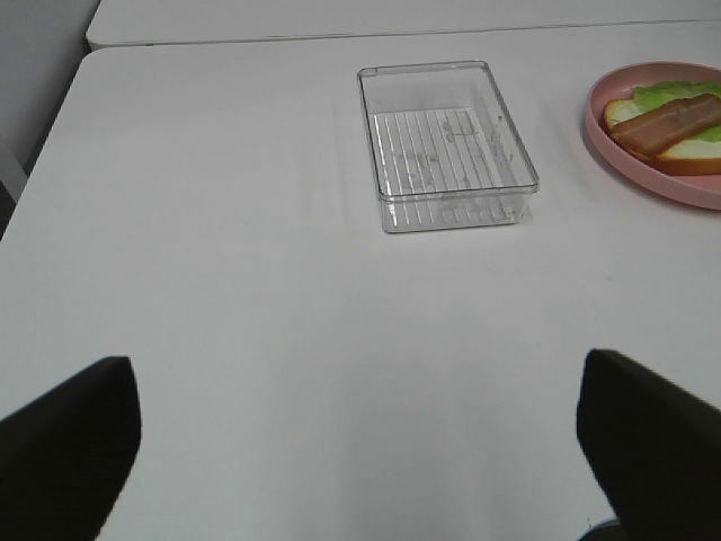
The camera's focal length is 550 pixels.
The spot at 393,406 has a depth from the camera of 0.37 meters.
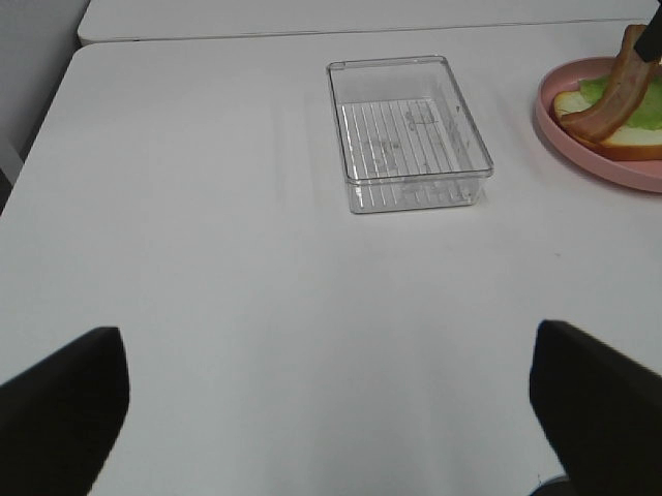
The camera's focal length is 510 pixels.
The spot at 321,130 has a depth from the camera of 0.56 meters.
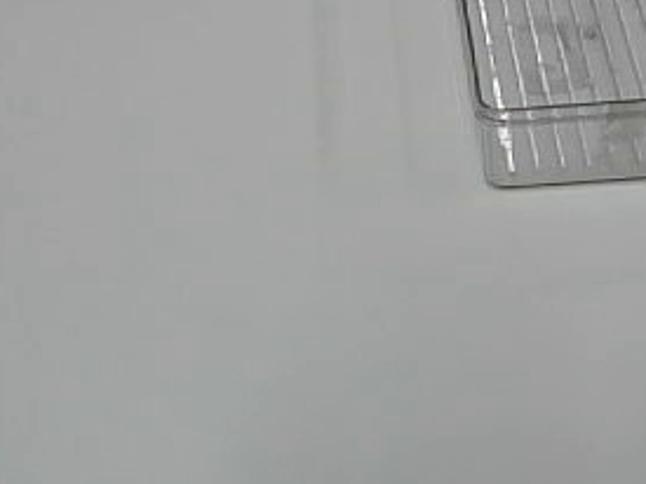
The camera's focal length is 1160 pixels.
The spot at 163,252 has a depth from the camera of 0.47 meters.
